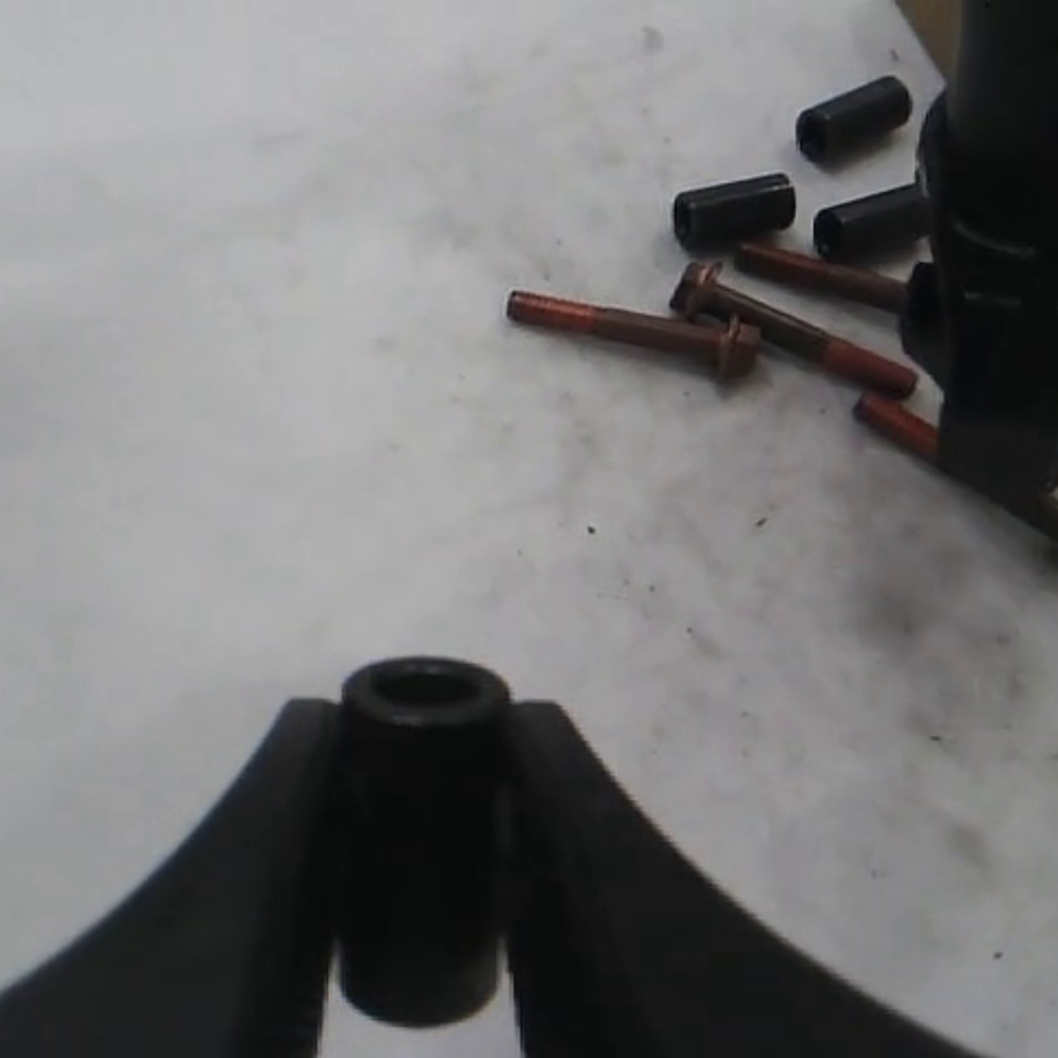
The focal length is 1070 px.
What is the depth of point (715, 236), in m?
0.340
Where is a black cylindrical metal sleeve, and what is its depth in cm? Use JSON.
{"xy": [422, 772], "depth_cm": 10.4}
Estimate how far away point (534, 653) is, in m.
0.286
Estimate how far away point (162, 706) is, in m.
0.278
